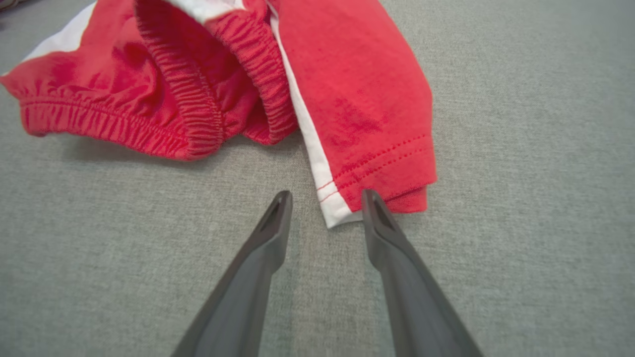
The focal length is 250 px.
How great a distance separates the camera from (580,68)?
15.9cm

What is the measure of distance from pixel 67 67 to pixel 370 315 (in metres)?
0.200

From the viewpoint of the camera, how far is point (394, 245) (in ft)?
0.237

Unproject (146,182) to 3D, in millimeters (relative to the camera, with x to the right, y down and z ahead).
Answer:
(-82, 3, 115)

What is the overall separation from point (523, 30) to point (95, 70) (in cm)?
30.3

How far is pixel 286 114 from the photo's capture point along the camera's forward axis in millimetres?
106

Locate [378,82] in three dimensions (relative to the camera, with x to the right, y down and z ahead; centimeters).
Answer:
(2.4, -3.7, 9.6)

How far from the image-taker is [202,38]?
0.101m

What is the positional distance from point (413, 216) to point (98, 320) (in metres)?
0.134

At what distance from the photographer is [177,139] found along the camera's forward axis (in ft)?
0.383

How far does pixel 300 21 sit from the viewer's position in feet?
0.314

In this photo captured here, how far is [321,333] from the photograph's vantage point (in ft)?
0.287

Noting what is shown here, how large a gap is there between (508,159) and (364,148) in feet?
0.257

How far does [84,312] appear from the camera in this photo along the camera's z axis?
0.092 m
